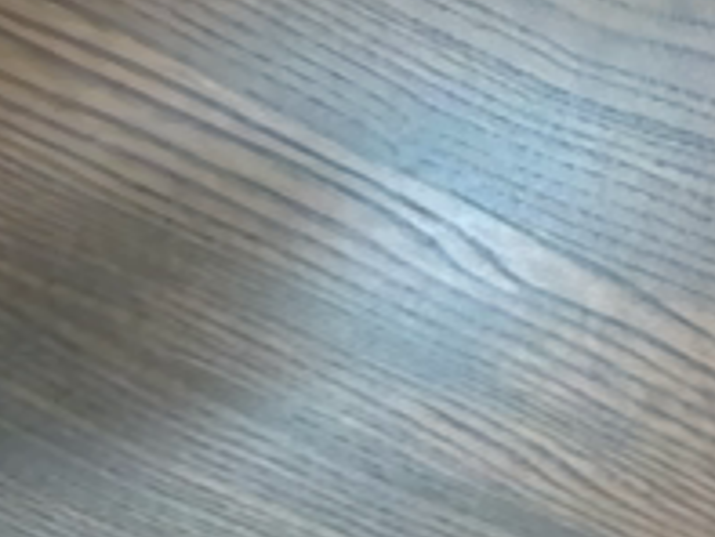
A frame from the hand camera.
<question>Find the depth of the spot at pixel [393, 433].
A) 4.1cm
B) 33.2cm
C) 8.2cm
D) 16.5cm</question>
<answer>B) 33.2cm</answer>
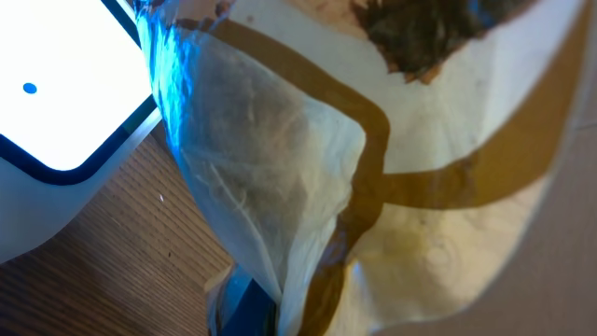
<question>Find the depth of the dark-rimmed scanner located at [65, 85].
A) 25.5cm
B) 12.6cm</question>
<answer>B) 12.6cm</answer>
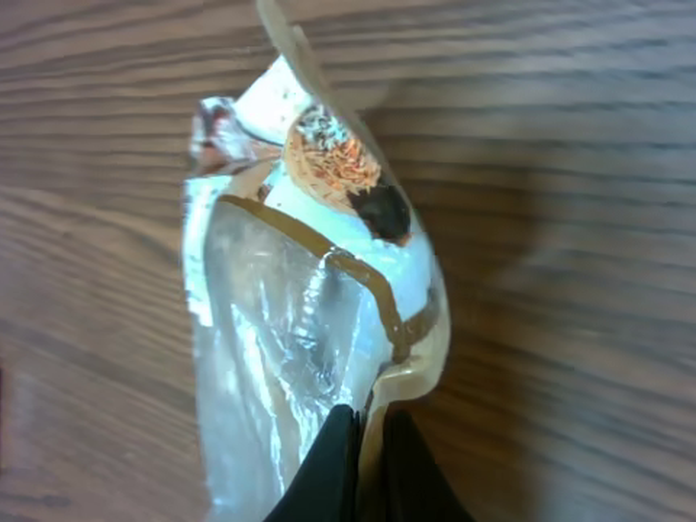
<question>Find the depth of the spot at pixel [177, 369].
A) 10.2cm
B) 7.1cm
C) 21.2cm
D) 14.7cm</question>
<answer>C) 21.2cm</answer>
